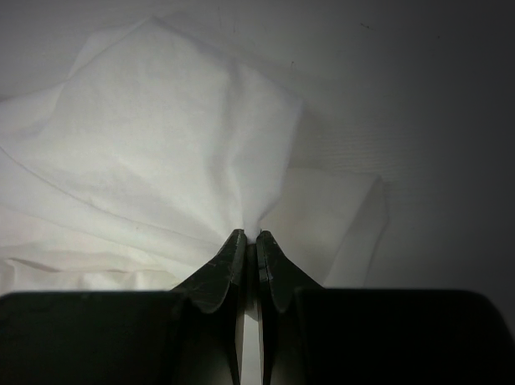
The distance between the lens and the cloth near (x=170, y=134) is 0.218 m.
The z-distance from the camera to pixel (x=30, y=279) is 0.251 m.
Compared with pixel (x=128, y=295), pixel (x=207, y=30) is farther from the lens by 0.201 m.
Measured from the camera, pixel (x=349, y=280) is 0.224 m away.
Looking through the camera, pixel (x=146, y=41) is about 0.221 m away.
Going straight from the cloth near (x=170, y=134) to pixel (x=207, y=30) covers 0.082 m.
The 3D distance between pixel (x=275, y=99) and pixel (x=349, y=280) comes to 0.131 m.
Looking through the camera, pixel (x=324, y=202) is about 0.225 m away.
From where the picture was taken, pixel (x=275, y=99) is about 0.209 m away.
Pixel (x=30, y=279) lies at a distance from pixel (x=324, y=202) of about 0.232 m.
